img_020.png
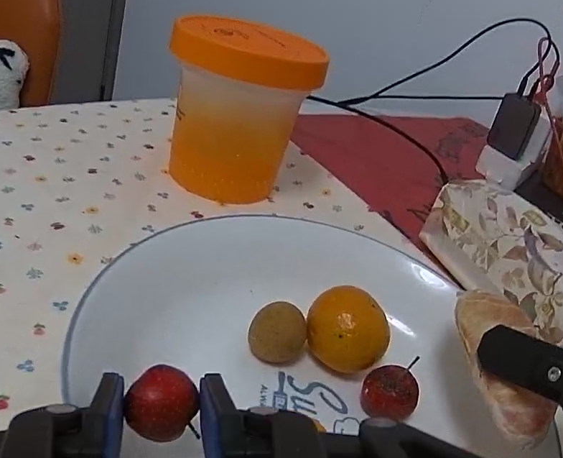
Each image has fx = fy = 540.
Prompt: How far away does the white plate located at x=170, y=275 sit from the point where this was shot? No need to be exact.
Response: roughly 0.23 m

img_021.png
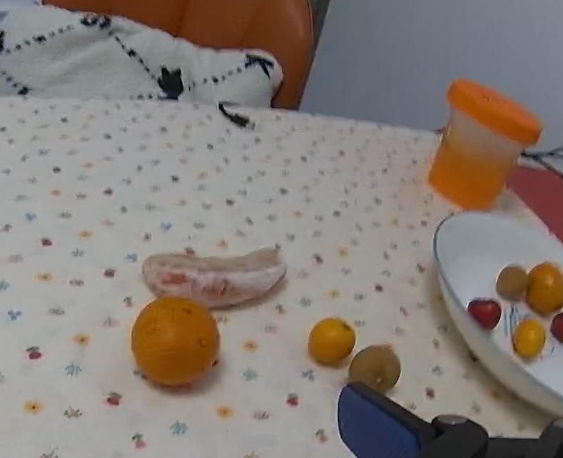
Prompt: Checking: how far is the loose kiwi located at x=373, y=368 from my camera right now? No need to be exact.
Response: roughly 0.27 m

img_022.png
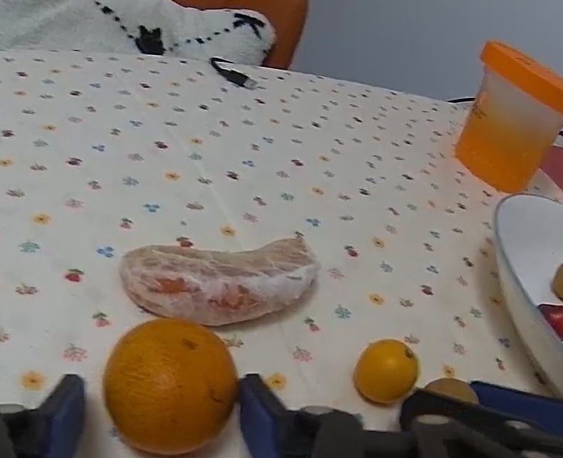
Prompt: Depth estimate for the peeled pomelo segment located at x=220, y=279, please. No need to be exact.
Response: roughly 0.20 m

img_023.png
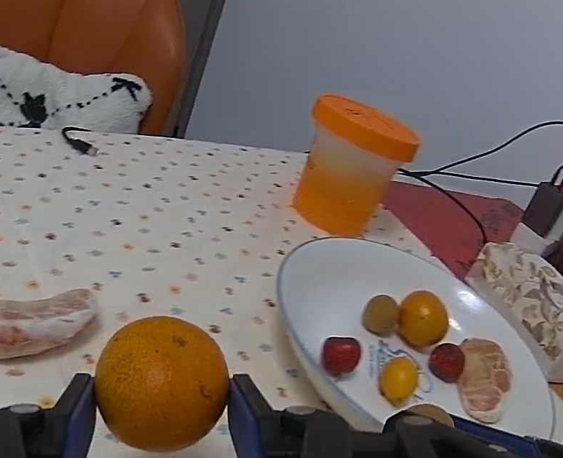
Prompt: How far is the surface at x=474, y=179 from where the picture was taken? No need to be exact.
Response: roughly 1.02 m

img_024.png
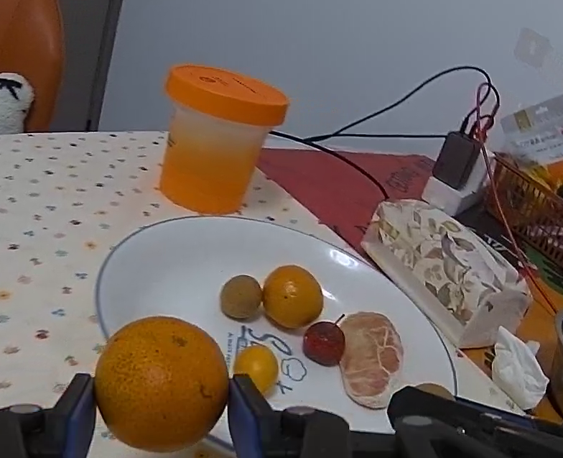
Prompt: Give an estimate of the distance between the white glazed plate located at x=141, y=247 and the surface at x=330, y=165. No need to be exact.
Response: roughly 0.40 m

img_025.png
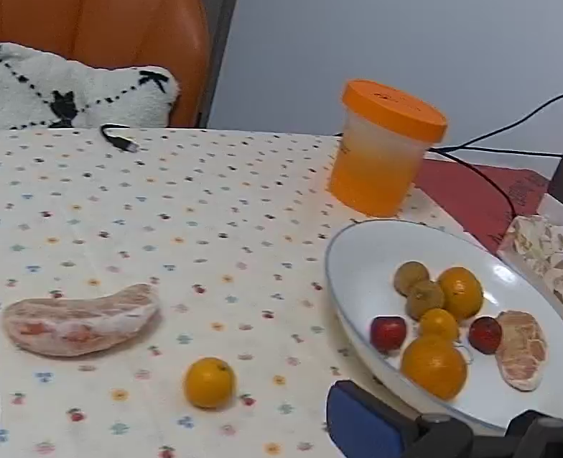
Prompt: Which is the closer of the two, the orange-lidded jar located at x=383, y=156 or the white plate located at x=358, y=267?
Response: the white plate

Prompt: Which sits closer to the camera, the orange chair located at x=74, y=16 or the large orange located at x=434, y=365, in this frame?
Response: the large orange

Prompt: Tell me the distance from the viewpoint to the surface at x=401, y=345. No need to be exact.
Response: roughly 0.32 m

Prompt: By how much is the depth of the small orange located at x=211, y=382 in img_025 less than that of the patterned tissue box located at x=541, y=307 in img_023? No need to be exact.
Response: 0.18 m

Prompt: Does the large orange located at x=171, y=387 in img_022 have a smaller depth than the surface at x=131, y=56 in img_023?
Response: yes

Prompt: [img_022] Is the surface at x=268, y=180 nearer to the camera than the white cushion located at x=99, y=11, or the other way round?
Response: the surface at x=268, y=180

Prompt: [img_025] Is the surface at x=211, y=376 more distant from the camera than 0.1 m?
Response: yes

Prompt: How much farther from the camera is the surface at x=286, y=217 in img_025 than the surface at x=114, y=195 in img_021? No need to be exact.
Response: 0.09 m

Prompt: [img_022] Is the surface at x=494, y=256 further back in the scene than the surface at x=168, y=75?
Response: no

